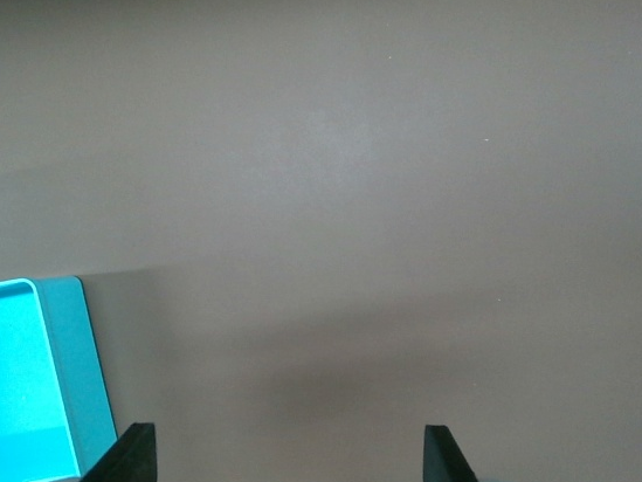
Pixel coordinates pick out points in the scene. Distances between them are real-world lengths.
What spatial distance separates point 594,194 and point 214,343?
0.509m

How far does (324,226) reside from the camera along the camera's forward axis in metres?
0.567

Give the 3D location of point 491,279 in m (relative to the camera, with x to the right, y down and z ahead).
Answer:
(0.213, 0.048, 0.563)

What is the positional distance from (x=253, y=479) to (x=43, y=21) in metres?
0.639

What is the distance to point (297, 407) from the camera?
57.9cm

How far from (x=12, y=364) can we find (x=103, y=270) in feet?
0.584

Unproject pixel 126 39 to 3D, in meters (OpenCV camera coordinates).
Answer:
(-0.239, -0.248, 0.565)

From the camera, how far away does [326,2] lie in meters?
0.554

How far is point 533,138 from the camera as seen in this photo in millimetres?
554

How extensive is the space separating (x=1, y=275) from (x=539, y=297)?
0.691m

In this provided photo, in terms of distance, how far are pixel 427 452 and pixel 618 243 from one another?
531 millimetres

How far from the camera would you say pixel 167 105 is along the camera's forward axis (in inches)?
22.32

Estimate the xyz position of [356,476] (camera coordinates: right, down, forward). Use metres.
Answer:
(0.046, 0.311, 0.581)

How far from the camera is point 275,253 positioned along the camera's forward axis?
571mm

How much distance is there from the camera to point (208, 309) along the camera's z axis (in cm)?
57.7

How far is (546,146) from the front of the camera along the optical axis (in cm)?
55.3

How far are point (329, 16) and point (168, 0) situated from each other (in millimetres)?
196

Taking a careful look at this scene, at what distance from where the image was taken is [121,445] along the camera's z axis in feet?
0.425
